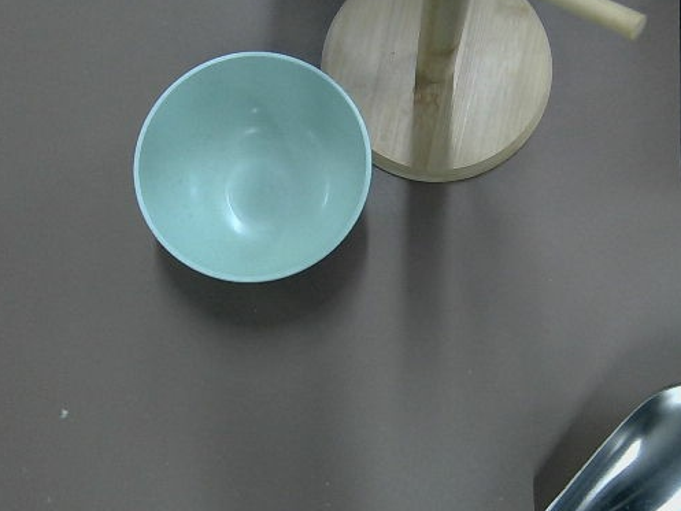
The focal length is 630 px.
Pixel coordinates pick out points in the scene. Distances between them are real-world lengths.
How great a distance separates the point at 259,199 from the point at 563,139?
0.202 metres

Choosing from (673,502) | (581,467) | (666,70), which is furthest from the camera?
(666,70)

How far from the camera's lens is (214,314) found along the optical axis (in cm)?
40.8

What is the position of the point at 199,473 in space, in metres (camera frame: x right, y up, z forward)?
(-0.087, -0.135, 0.393)

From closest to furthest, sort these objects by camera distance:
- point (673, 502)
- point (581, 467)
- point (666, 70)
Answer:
point (673, 502)
point (581, 467)
point (666, 70)

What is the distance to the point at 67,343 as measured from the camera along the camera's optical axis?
0.411m

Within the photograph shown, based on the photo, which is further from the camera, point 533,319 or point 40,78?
point 40,78

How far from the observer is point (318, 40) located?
433 mm

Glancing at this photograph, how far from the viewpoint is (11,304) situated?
0.417 m

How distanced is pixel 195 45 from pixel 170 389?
23.0cm

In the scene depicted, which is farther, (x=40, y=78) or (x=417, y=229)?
(x=40, y=78)

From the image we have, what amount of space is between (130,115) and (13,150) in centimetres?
8.2

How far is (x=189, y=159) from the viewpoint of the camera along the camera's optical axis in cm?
39.7

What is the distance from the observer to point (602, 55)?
1.376 ft

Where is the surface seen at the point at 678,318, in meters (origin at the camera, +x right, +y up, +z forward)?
(0.213, -0.040, 0.389)

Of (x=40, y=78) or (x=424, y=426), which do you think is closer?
(x=424, y=426)

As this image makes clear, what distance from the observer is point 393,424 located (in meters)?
0.390

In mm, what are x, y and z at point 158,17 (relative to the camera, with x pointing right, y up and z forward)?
(-125, 163, 443)

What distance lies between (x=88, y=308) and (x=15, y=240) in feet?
0.223

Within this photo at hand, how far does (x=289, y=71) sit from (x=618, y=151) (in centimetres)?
21.7

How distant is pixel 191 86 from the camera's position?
1.240ft

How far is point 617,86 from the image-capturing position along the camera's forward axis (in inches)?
16.35

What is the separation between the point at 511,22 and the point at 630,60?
0.085 meters
